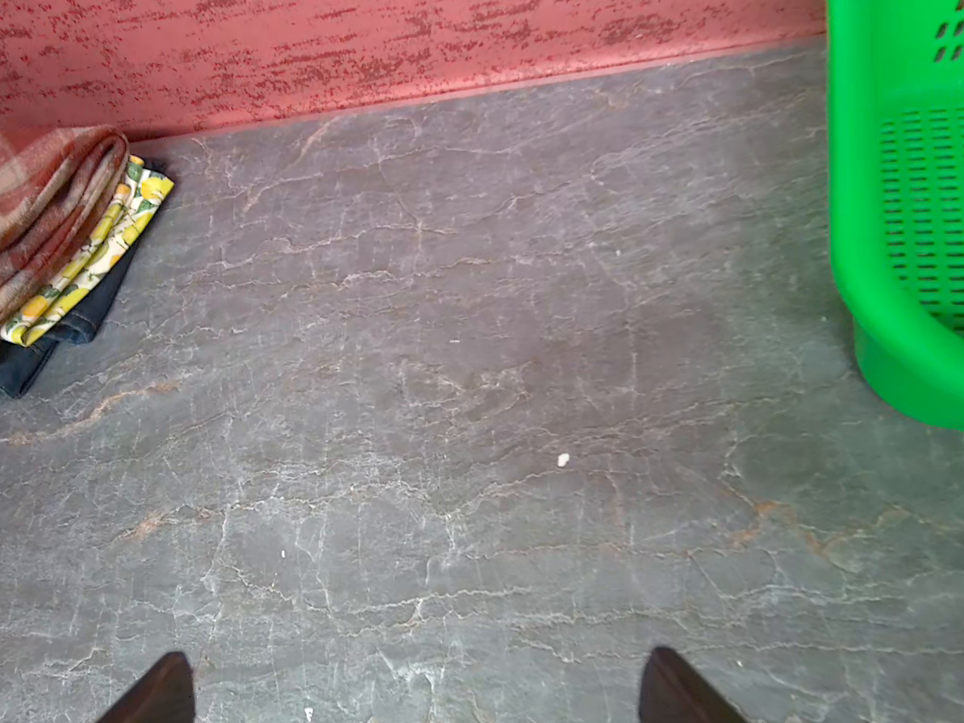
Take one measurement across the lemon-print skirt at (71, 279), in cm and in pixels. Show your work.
True size ≈ 17.7 cm
Edges: (23, 345), (153, 170)
Size in the image = √((153 − 23)² + (345 − 170)²) = 218 px
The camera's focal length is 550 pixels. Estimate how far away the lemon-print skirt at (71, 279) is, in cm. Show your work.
Distance = focal length × true size / size in the image = 550 × 17.7 / 218 = 44.7 cm
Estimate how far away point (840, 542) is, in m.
0.241
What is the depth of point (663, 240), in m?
0.331
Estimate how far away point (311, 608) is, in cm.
30.5
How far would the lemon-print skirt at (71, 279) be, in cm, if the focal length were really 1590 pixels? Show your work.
Distance = focal length × true size / size in the image = 1590 × 17.7 / 218 = 129.1 cm
